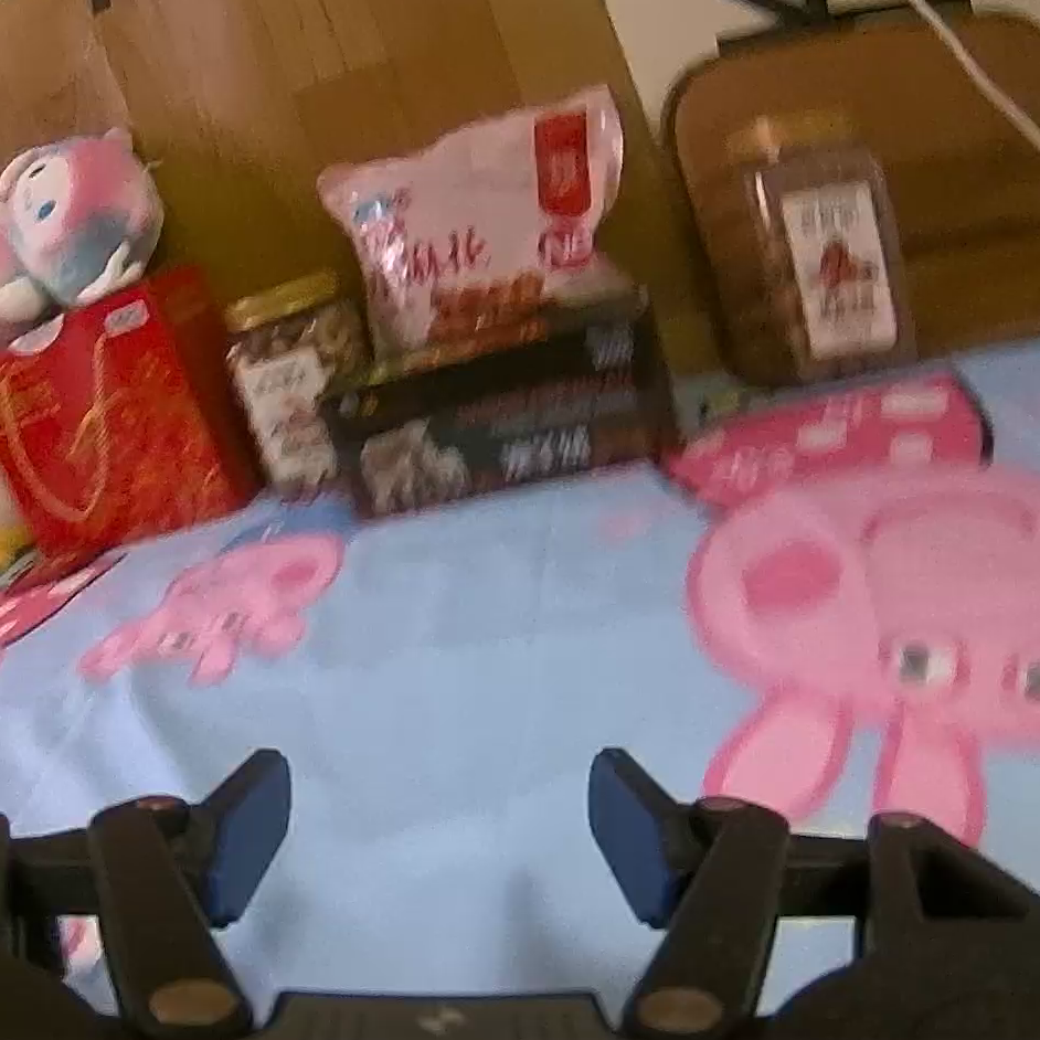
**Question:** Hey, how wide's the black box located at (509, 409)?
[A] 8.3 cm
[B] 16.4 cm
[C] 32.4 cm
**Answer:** [A]

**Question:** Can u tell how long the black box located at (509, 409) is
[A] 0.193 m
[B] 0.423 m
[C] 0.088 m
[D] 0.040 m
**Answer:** [A]

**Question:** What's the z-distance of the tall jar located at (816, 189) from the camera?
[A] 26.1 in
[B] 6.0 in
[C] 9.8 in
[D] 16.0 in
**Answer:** [D]

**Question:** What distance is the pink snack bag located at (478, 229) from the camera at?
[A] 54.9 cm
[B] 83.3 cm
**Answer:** [A]

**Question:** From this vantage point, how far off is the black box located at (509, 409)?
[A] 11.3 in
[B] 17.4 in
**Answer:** [B]

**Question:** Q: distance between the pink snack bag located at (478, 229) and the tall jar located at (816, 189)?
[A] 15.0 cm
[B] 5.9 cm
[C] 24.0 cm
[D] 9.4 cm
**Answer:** [C]

